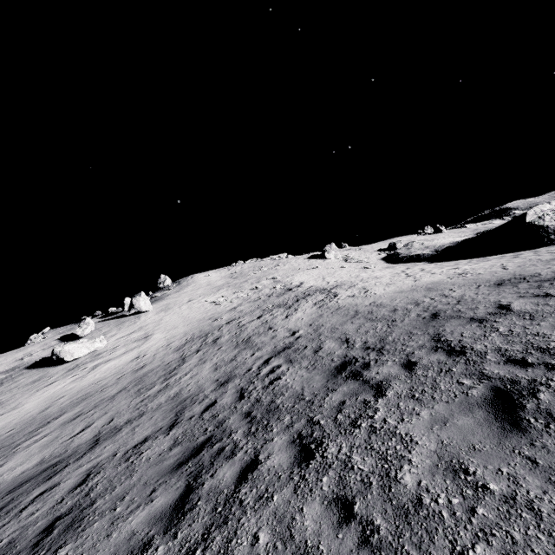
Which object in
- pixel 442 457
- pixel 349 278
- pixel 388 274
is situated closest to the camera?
pixel 442 457

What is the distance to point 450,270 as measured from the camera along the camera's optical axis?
19547 mm

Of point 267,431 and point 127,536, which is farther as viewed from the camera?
point 267,431

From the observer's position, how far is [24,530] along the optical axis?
546cm

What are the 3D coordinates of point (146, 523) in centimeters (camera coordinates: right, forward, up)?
(-202, 430, -381)

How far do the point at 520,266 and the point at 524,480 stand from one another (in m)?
15.2

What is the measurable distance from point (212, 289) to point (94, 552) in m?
39.4

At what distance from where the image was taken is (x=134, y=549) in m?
3.85

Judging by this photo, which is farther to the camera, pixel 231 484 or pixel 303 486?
pixel 231 484

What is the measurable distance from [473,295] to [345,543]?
10404 mm

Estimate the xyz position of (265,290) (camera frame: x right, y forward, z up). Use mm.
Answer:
(-1441, 34156, -1654)

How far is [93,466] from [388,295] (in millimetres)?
14275

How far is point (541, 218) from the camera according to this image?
107ft

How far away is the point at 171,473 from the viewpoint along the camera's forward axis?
5.56 meters

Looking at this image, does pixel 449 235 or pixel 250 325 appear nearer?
pixel 250 325

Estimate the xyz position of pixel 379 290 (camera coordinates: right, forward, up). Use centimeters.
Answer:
(646, 1759, -80)

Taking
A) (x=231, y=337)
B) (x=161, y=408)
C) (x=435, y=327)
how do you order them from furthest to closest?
(x=231, y=337), (x=161, y=408), (x=435, y=327)

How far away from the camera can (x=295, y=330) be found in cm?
1393

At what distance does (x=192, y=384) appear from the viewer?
11.3 m

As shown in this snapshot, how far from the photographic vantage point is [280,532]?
10.7 ft

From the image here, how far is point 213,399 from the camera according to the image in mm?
8922

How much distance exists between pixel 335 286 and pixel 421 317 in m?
14.3

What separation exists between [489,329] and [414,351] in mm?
1871
